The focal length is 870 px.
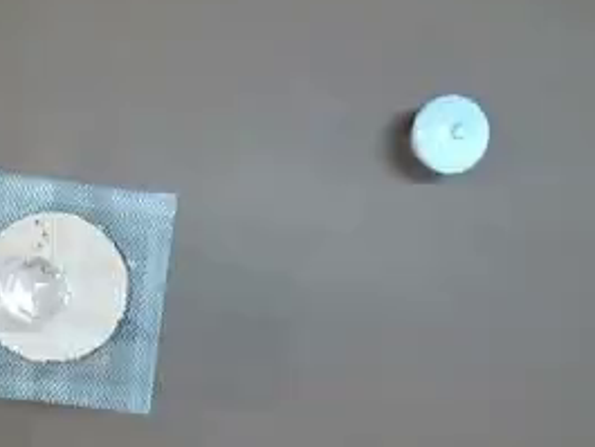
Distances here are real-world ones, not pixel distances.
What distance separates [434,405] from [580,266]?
5.59 inches

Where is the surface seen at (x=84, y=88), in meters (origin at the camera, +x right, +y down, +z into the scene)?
(-0.148, -0.094, 0.601)

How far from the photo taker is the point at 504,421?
0.64m

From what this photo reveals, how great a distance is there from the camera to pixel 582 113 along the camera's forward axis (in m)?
0.67

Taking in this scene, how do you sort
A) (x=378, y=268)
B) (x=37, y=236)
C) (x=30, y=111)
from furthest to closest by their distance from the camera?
(x=378, y=268) > (x=30, y=111) > (x=37, y=236)

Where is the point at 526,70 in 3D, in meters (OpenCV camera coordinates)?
(0.155, -0.104, 0.662)

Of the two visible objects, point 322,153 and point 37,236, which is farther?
point 322,153

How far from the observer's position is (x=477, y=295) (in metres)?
0.64

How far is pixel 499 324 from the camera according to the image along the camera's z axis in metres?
0.64

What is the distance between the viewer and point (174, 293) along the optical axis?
0.60 metres

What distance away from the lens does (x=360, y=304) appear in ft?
2.06

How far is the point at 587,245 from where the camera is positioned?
661mm

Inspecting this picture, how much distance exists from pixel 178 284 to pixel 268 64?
0.541 feet

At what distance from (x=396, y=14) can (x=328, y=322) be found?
219 mm

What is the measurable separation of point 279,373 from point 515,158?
8.80 inches

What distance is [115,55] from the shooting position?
1.993 ft

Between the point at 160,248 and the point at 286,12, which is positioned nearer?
the point at 160,248

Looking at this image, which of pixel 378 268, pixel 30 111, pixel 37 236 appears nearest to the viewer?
pixel 37 236

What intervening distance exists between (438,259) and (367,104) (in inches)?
4.70

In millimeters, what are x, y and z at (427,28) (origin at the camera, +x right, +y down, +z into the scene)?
(86, -133, 651)

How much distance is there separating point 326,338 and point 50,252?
22.8cm

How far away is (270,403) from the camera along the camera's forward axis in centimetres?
60.9

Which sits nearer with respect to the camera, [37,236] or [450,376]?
[37,236]
